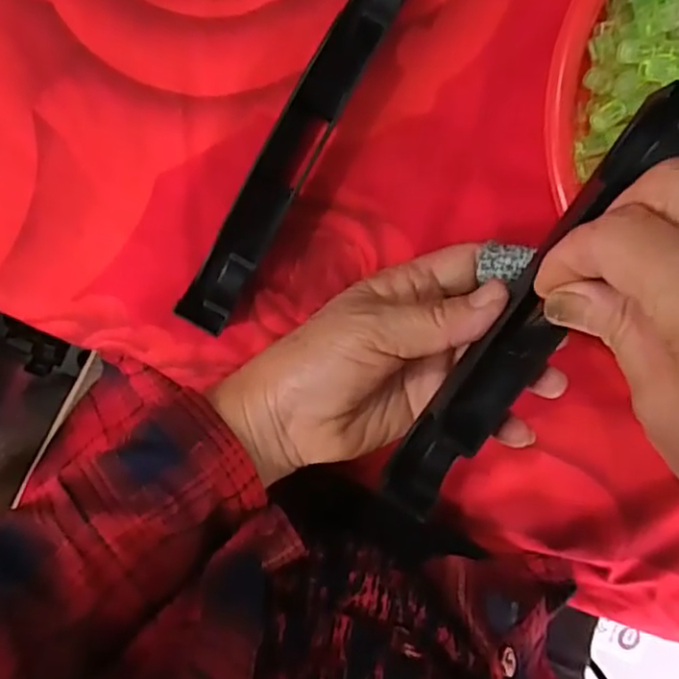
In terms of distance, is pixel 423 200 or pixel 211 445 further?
pixel 423 200

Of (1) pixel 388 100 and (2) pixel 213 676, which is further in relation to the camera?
(1) pixel 388 100

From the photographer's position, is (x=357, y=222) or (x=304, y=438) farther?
(x=357, y=222)

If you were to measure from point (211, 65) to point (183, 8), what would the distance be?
30mm

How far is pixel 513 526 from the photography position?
35.7 cm

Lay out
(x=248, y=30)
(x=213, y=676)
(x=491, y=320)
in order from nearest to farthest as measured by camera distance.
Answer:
(x=213, y=676) → (x=491, y=320) → (x=248, y=30)

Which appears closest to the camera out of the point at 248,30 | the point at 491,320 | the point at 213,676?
the point at 213,676

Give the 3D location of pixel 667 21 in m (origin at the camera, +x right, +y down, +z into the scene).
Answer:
(0.146, -0.142, 0.302)

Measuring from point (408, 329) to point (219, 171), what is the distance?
12.8cm

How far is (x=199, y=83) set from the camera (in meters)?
0.323

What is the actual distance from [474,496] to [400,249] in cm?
13.7

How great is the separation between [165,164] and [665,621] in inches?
14.61

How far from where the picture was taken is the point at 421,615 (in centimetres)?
34.6

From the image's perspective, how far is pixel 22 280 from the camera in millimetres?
326

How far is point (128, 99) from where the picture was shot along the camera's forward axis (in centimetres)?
32.1

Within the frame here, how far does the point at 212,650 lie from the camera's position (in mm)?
209

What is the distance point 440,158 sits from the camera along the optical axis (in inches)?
13.22

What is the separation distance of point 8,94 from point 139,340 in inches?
5.35

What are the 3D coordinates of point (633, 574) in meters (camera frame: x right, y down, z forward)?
(0.160, 0.129, 0.367)

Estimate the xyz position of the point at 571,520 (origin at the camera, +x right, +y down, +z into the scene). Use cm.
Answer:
(12.2, 9.5, 35.3)

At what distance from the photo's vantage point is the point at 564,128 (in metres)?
0.316

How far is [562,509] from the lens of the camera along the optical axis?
0.353 metres

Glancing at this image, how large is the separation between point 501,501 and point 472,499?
1.5 cm
